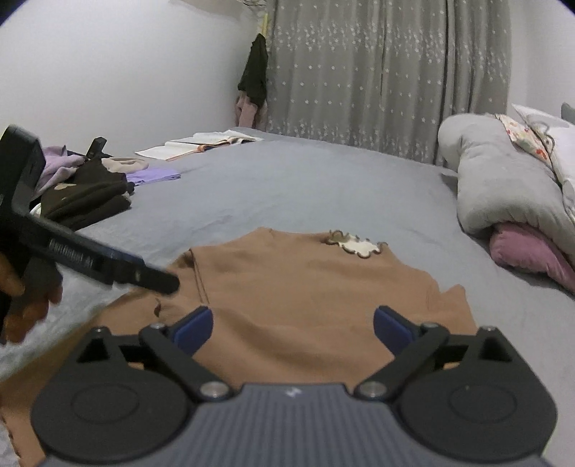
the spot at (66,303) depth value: 24.9 cm
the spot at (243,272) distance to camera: 32.7 cm
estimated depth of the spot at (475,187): 49.1 cm
